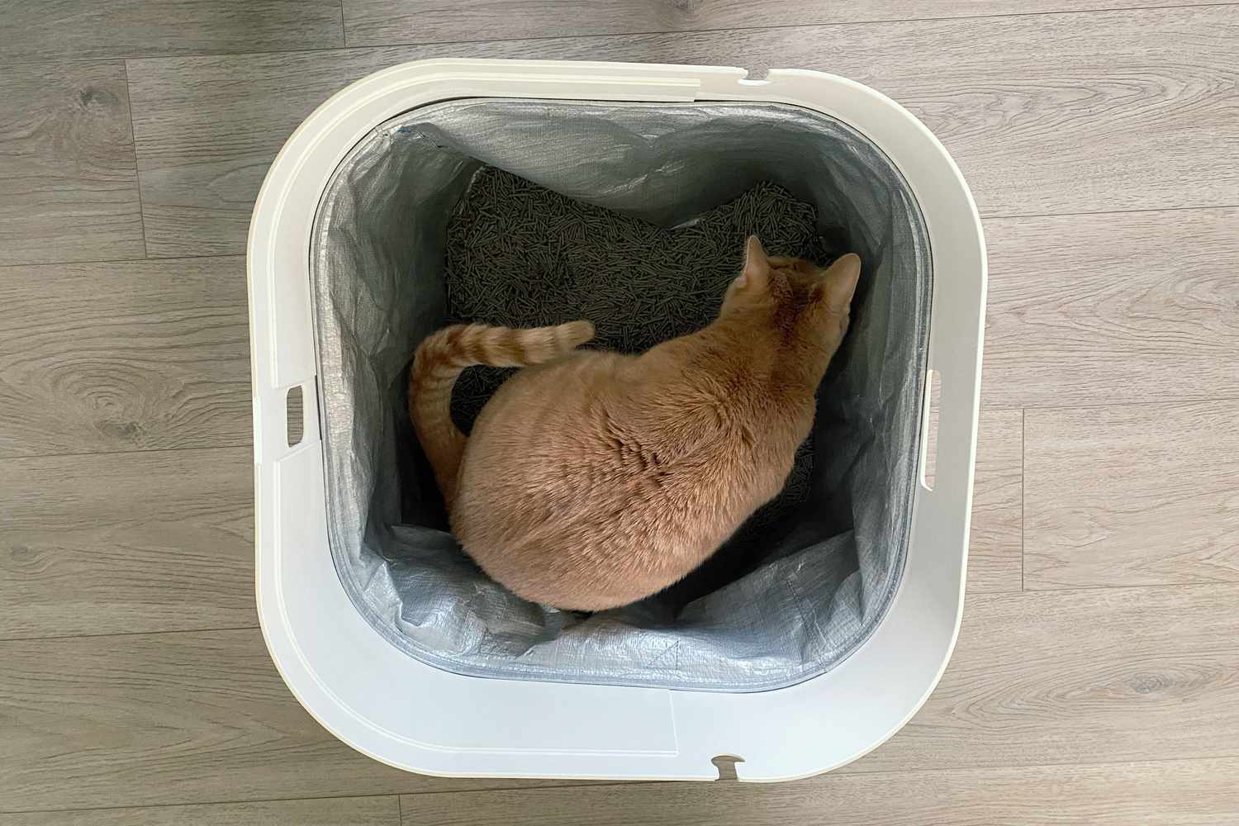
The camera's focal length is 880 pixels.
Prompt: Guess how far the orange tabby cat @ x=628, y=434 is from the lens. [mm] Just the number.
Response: 617

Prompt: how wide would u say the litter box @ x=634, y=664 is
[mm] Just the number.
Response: 553

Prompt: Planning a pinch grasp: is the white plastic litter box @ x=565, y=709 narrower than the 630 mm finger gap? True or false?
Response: true

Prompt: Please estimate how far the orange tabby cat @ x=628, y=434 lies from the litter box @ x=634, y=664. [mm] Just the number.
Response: 180

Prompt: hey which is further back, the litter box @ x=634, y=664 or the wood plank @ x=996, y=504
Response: wood plank

